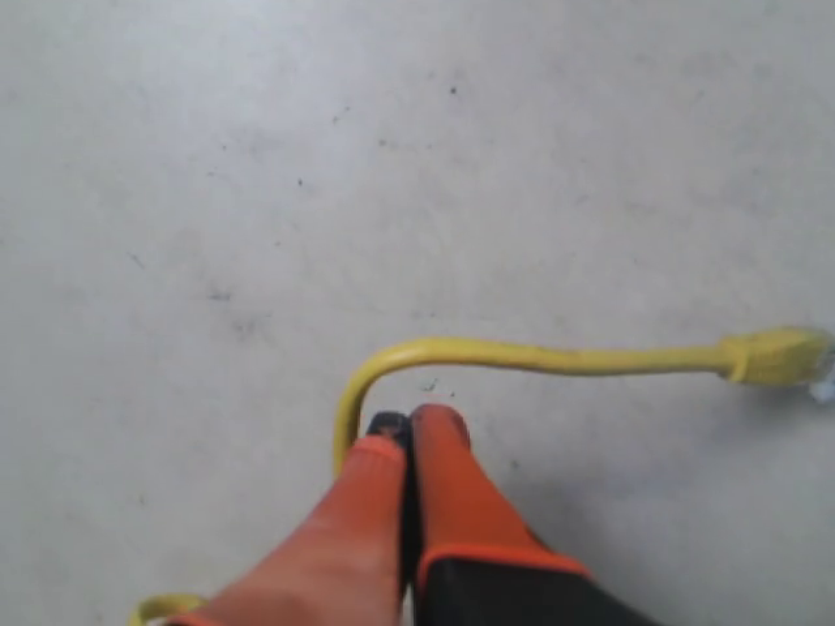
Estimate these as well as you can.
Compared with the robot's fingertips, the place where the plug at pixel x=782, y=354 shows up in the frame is higher.
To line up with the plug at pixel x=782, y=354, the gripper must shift right.
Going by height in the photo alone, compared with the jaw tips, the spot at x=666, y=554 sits lower.
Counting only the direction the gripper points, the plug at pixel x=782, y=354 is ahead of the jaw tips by 26 mm.
